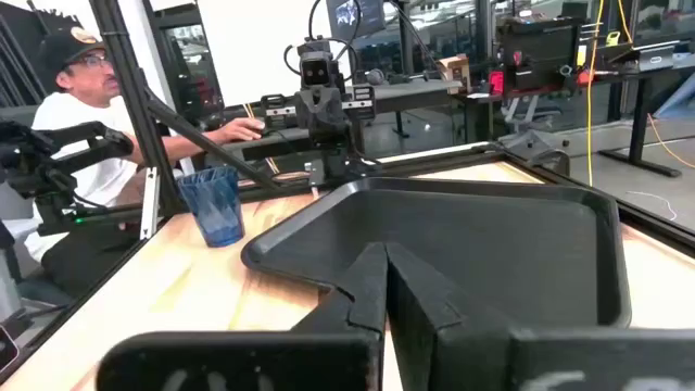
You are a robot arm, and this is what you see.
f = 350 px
more remote of the surface at (248, 28) and the surface at (539, 159) ... The surface at (248, 28).
camera distance difference the surface at (180, 84) vs the surface at (450, 159) ... 228.9 cm.
depth reading for the surface at (133, 95) ... 65.6 cm.
depth at the surface at (307, 231) ... 57.7 cm.
distance camera to the surface at (497, 65) ... 246.2 cm.
